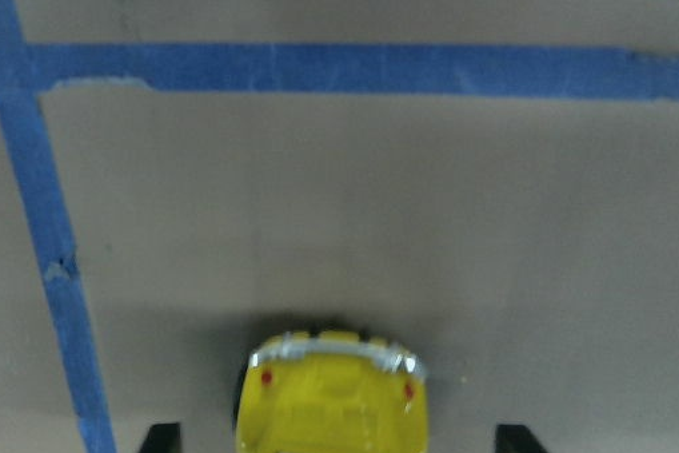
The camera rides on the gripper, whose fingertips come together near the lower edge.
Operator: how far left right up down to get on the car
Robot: In the plane perpendicular to the gripper's axis, the tool must move to align with the car by 0.2 centimeters left and 1.7 centimeters up.
